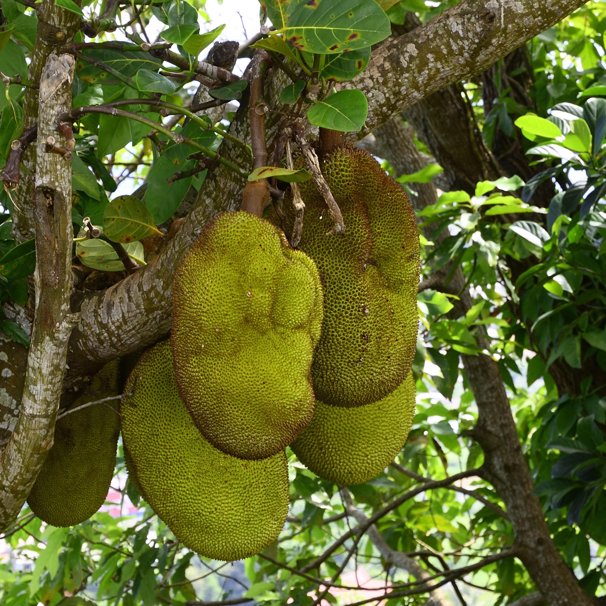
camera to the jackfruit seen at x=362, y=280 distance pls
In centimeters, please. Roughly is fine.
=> Its depth is about 162 cm.
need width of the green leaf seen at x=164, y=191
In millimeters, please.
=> About 71 mm across.
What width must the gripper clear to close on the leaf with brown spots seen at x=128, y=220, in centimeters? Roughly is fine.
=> Around 8 cm across.
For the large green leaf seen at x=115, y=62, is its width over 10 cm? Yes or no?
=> no
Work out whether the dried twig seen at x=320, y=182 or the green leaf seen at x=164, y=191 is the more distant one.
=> The green leaf is further away.
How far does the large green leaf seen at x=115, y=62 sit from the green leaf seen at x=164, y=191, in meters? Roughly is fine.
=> ~0.27 m
